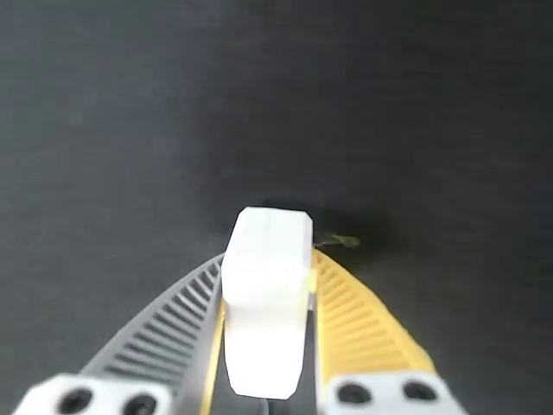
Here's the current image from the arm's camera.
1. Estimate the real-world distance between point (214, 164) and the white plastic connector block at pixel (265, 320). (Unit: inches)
2 inches
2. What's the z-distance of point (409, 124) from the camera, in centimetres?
10 centimetres
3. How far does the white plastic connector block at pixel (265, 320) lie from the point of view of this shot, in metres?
0.11 metres
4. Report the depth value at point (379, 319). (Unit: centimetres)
9 centimetres
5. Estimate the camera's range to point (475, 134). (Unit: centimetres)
10 centimetres
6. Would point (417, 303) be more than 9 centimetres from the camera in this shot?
Yep
